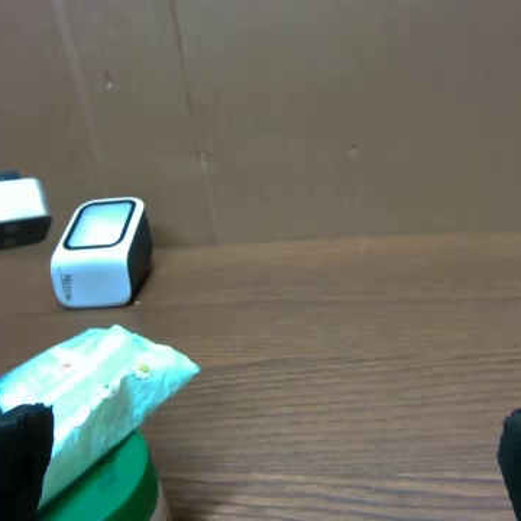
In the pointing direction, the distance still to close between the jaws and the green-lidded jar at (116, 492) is 2.8 inches.
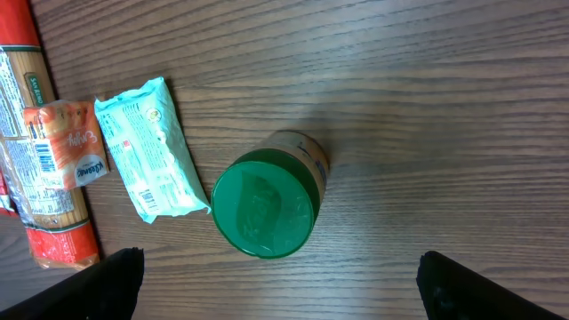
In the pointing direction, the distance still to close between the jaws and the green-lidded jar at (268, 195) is 2.9 inches.
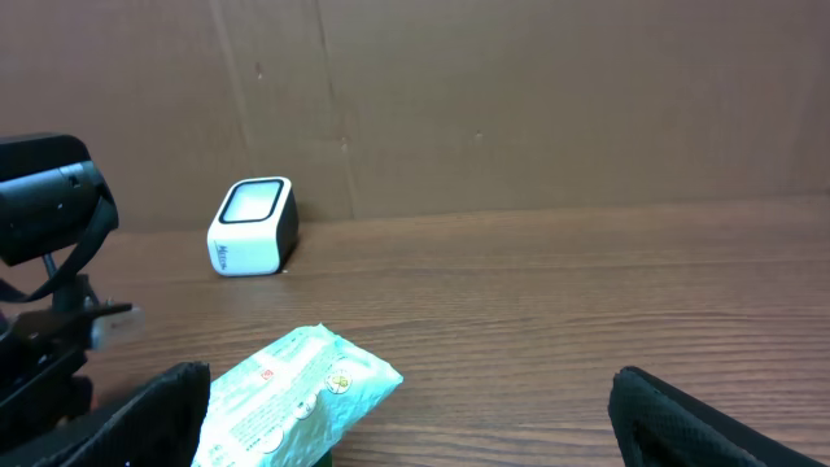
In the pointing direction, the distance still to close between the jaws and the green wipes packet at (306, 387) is 3.0 inches.
